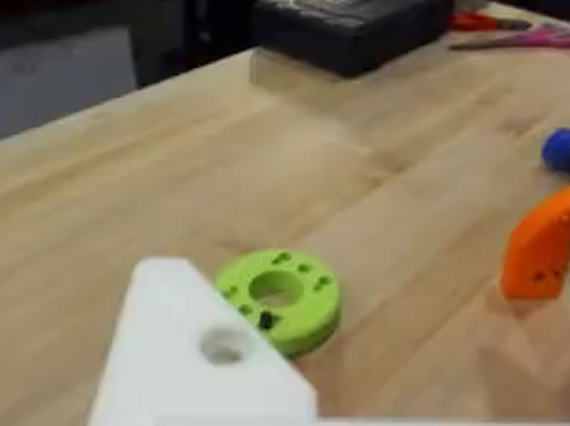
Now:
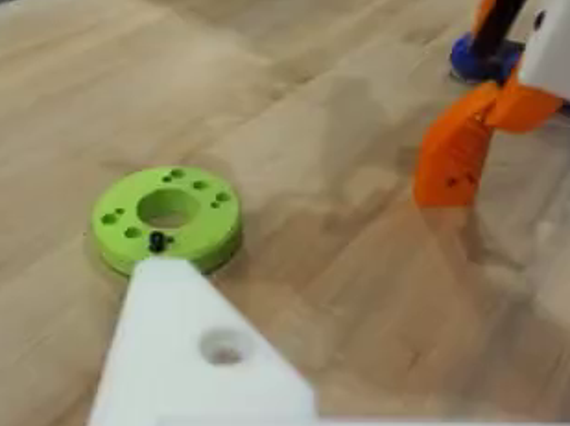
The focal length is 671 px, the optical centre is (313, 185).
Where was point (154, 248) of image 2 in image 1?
[262, 325]
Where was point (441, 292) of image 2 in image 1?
[525, 383]
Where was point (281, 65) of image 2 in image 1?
[380, 153]
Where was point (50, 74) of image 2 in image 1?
[177, 157]
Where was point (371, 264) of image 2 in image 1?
[459, 352]
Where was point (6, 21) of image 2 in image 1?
[139, 106]
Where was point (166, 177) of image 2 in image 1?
[276, 260]
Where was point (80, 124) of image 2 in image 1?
[201, 204]
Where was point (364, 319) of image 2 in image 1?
[450, 405]
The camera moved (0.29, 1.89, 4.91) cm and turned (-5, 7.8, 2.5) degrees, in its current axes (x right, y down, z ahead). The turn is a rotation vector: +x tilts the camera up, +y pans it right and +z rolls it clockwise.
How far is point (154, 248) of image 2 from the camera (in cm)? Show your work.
Match in image 1: (262, 325)
Lens distortion: small
With the camera's turn undone = (262, 325) rotated by (5, -7.8, -2.5) degrees = (175, 271)
Disparity in y = 271 - 248 = 23 px
Pixels from centre = 271 - 185 = 86 px
Depth = (focal length * move down - pixels from centre * move ahead) / disparity = (671 * 1.89 - 86 * 4.91) / 23 = (1268.19 - 422.26) / 23 = 845.93 / 23 = 36.8 cm
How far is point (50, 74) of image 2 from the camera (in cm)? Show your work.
Match in image 1: (177, 157)
Lens distortion: small
With the camera's turn undone = (177, 157) rotated by (5, -7.8, -2.5) degrees = (75, 104)
Disparity in y = 104 - 74 = 30 px
Pixels from centre = 104 - 185 = -81 px
Depth = (focal length * move down - pixels from centre * move ahead) / disparity = (671 * 1.89 - (-81) * 4.91) / 30 = (1268.19 - (-397.71)) / 30 = 1665.9 / 30 = 55.5 cm
